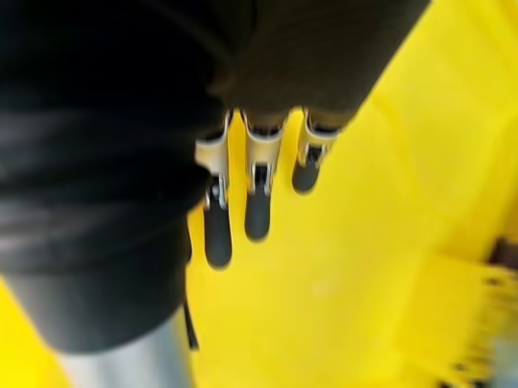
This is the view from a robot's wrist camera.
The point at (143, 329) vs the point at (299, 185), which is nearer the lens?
The point at (143, 329) is nearer.

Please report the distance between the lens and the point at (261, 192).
The point at (261, 192) sits about 15.1 centimeters away.

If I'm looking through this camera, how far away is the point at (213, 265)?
Estimated at 15.3 centimeters.

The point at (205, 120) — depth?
About 5.9 centimeters.

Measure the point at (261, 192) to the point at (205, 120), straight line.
I'd say 9.4 centimeters.

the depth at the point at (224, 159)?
13.1 centimeters from the camera.

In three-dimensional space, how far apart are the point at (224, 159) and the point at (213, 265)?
Best guess: 5.9 centimeters.

